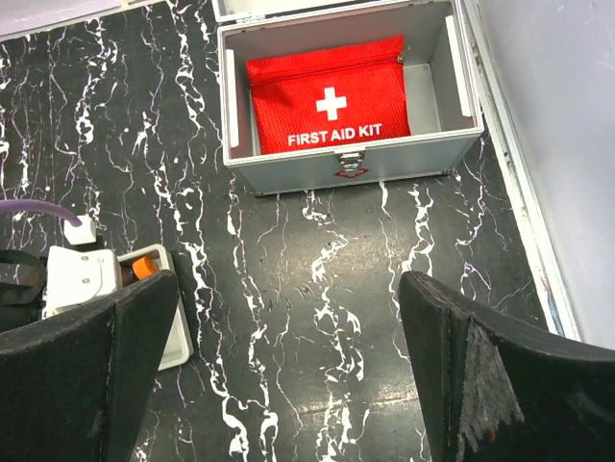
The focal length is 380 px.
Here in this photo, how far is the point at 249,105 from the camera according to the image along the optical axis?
0.47 m

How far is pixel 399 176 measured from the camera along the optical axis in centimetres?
46.0

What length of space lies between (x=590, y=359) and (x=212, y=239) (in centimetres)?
46.3

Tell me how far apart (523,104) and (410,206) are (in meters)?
0.19

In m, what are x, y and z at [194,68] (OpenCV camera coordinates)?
(-0.162, -0.235, 0.534)

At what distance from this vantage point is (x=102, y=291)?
0.943 ft

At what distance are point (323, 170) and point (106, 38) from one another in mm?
416

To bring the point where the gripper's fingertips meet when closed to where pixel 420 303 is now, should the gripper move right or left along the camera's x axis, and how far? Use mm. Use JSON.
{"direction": "right", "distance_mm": 45}

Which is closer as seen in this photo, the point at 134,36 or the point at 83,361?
the point at 83,361

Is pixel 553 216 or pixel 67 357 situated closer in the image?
pixel 67 357

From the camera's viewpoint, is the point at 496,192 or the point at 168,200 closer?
the point at 496,192

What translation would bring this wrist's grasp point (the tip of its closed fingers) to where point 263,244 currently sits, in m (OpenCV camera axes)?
(-0.048, -0.004, 0.329)

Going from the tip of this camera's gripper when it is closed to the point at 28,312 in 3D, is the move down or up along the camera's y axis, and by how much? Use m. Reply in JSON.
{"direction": "down", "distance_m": 0.047}

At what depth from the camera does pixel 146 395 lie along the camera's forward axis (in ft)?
0.39

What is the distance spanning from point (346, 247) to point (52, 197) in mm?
413

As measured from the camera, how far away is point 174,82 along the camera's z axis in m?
0.53

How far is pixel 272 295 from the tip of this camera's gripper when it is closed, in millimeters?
323

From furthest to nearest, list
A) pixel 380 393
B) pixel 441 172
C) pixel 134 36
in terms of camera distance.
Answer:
pixel 134 36 → pixel 441 172 → pixel 380 393

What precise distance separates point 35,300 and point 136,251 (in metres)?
0.15

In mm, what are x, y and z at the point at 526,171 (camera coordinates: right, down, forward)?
(271, -78, 466)

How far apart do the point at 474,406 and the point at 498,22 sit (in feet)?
1.84

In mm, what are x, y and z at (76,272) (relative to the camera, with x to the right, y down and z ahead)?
(-178, 29, 288)

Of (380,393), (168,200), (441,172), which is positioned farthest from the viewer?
(168,200)

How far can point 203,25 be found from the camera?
0.55 m

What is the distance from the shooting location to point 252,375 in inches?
17.74

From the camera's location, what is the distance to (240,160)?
373 mm

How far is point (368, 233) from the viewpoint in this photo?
0.47 metres
